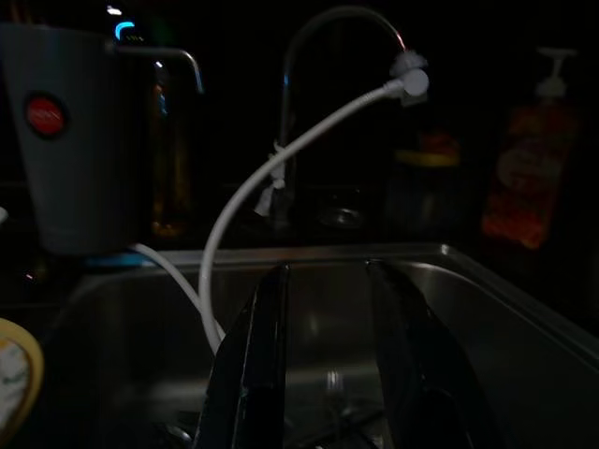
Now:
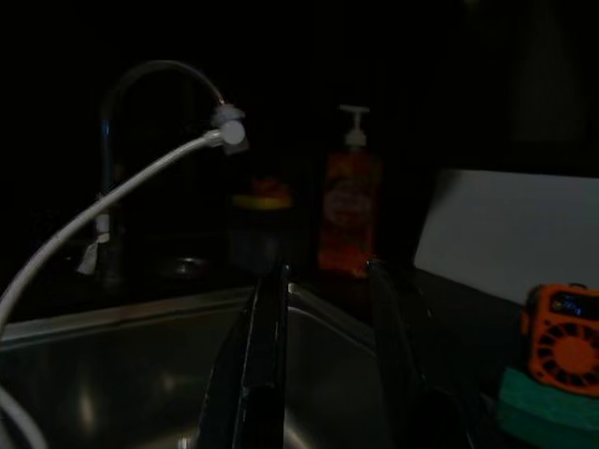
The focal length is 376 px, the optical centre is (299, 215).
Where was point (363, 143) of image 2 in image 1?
[561, 94]
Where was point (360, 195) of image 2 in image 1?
[548, 156]
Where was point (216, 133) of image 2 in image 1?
[397, 83]
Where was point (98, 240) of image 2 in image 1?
[273, 185]
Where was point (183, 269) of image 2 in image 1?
[341, 219]
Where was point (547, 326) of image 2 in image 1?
out of view
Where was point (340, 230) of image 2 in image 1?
[514, 195]
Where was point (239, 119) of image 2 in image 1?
[422, 67]
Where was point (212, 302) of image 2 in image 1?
[369, 255]
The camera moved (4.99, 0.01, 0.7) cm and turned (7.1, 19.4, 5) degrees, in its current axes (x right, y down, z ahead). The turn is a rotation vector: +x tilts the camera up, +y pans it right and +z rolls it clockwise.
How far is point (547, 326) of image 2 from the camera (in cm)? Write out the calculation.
Match in image 1: out of view, so can't triangulate
Estimated depth ≈ 33.2 cm
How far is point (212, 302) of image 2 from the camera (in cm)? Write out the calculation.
Match in image 1: (369, 255)
Lens distortion: small
Without the rotation = (369, 255) rotated by (-7.1, -19.4, -5) degrees = (246, 302)
Shift in x = 246 - 212 = 34 px
Pixels from centre = 246 - 299 = -53 px
Depth = (focal length · move right - pixels from centre · move ahead) / shift = (376 · 4.99 - (-53) · 0.7) / 34 = (1876.24 - (-37.1)) / 34 = 1913.34 / 34 = 56.3 cm
